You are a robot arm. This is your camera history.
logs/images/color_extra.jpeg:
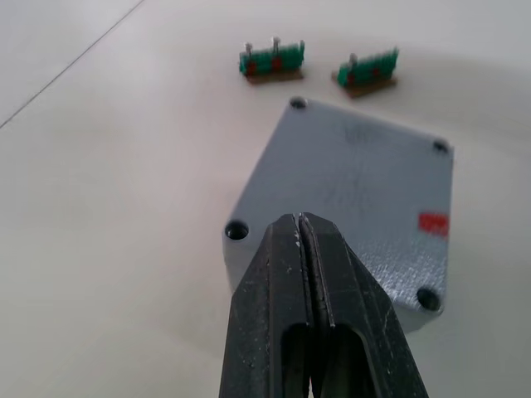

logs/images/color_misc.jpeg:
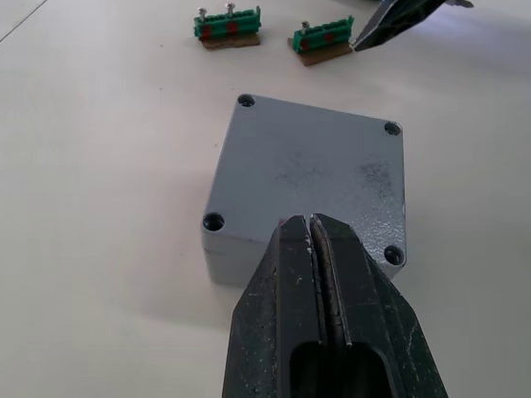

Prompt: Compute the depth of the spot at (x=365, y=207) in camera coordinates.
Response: Approximately 5.3in.

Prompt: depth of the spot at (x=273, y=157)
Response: Roughly 5.6in from the viewpoint.

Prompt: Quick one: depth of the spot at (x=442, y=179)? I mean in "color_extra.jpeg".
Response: Maybe 4.6in.

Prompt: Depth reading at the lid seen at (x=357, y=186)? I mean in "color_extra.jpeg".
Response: Close to 4.4in.

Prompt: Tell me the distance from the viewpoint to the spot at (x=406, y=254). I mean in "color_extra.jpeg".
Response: The spot at (x=406, y=254) sits about 3.9in away.

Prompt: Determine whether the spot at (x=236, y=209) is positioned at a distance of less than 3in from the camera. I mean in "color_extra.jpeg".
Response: No.

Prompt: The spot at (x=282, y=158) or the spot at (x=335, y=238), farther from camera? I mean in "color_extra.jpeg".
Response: The spot at (x=282, y=158).

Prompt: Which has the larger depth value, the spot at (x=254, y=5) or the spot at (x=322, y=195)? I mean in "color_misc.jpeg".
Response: It's the spot at (x=254, y=5).

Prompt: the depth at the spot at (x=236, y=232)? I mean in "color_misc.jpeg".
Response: Around 4.9in.

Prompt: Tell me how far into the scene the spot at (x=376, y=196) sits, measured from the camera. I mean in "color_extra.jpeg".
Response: Approximately 4.3in.

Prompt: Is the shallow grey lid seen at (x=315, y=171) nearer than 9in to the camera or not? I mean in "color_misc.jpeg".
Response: Yes.

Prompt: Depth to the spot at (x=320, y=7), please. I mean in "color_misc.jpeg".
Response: Looks like 11.2in.

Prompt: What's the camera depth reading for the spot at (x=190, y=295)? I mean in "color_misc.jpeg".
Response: Roughly 6.4in.

